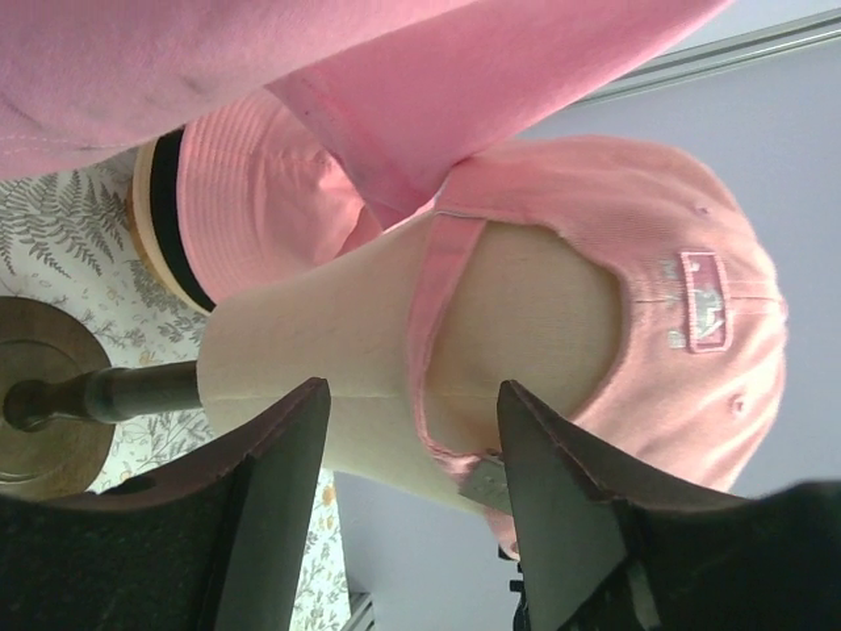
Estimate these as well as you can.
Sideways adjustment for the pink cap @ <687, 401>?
3.3 in to the right
